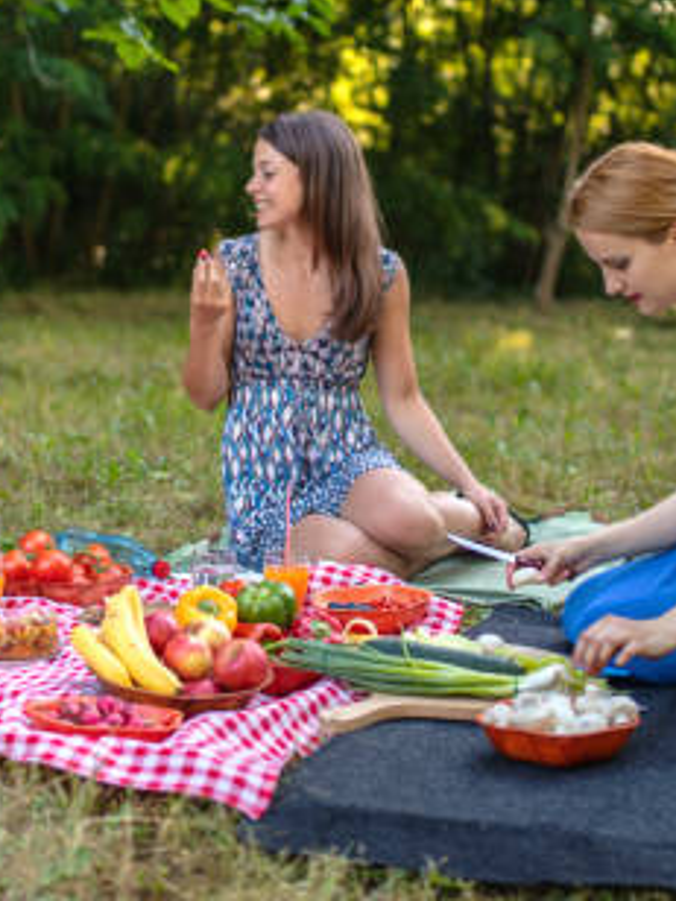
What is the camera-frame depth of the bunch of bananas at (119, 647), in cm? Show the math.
Edges: (122, 587), (174, 697)
Actual span across the line of sight ≈ 28.7 cm
Span in the image = √((174 − 122)² + (697 − 587)²) = 122 px
Focal length ≈ 1360 px
Depth = focal length × actual span / span in the image = 1360 × 28.7 / 122 = 319.9 cm
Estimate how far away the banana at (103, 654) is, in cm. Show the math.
Edges: (76, 625), (124, 688)
Actual span across the line of sight ≈ 18.7 cm
Span in the image = √((124 − 76)² + (688 − 625)²) = 79 px
Depth = focal length × actual span / span in the image = 1360 × 18.7 / 79 = 321.9 cm
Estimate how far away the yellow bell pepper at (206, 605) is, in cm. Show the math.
Edges: (173, 604), (238, 613)
Actual span across the line of sight ≈ 17.1 cm
Span in the image = √((238 − 173)² + (613 − 604)²) = 66 px
Depth = focal length × actual span / span in the image = 1360 × 17.1 / 66 = 352.4 cm
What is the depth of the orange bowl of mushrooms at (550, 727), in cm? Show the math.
Edges: (484, 735), (641, 722)
Actual span across the line of sight ≈ 34.7 cm
Span in the image = √((641 − 484)² + (735 − 722)²) = 158 px
Depth = focal length × actual span / span in the image = 1360 × 34.7 / 158 = 298.7 cm
